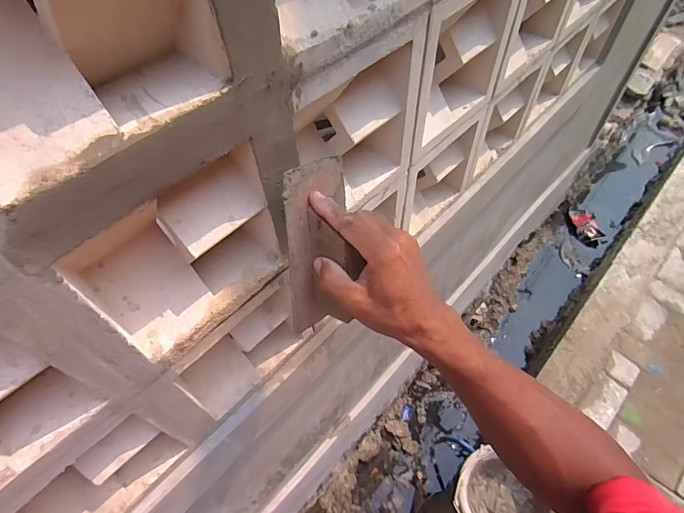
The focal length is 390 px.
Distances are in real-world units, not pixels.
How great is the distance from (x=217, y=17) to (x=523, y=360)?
1.82m

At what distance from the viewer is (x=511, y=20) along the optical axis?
504mm

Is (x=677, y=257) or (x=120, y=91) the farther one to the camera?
(x=677, y=257)

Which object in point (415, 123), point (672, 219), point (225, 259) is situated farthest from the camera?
point (672, 219)

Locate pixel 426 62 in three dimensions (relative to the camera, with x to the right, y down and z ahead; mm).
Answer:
(89, -206, 416)

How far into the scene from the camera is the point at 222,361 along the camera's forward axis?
0.53m

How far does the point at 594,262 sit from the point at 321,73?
1995 mm

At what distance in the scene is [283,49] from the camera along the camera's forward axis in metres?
0.28

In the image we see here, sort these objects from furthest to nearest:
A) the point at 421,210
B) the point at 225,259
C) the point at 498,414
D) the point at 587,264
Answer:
1. the point at 587,264
2. the point at 421,210
3. the point at 225,259
4. the point at 498,414

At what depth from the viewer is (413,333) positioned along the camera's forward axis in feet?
1.07

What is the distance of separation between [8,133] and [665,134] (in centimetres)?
289.4

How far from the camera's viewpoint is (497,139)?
0.77 meters

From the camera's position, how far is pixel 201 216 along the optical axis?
327 mm

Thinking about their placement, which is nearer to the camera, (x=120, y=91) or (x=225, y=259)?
(x=120, y=91)

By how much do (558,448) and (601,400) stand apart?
1.20 metres

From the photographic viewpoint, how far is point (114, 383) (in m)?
0.33

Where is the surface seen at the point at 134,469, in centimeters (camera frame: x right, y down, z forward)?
(-25.5, 26.1, 47.9)

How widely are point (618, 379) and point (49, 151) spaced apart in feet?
5.23

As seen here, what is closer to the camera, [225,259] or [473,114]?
[225,259]

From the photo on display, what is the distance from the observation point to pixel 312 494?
115.1 centimetres

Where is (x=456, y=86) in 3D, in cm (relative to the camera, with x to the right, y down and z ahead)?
(15.3, -23.0, 53.3)

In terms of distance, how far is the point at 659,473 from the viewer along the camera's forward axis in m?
1.20

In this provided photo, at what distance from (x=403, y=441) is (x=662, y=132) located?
219.7 centimetres
